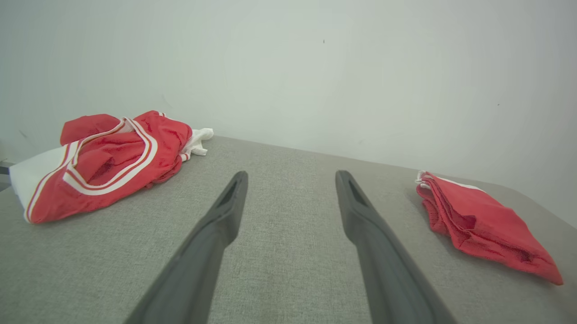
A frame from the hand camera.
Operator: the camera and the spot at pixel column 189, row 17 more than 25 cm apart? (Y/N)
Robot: Y
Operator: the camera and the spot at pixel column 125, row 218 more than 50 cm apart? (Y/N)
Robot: N
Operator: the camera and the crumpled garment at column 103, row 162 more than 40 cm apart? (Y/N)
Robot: N
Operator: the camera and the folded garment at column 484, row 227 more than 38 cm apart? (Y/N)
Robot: N
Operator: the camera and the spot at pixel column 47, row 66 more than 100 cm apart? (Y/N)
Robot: N
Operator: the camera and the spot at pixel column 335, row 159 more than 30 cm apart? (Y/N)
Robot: Y
